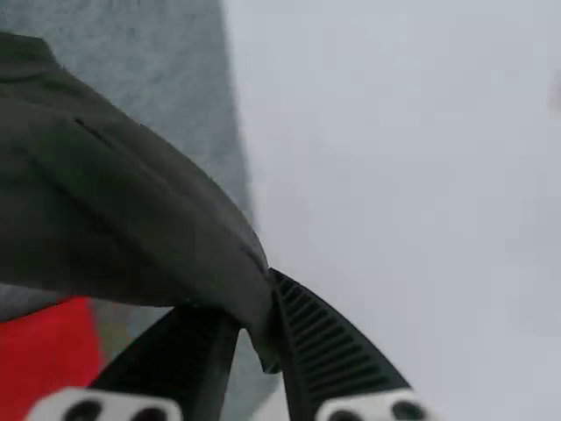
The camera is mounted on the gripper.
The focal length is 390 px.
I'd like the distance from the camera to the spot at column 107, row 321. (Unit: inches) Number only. 15.6
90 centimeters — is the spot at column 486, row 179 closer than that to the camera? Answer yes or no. yes
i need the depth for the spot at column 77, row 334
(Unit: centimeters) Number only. 34.9
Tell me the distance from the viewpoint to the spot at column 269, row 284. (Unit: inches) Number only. 4.8
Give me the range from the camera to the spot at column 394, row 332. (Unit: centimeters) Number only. 51.0
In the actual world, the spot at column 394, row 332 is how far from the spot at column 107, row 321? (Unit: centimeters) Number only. 34.0
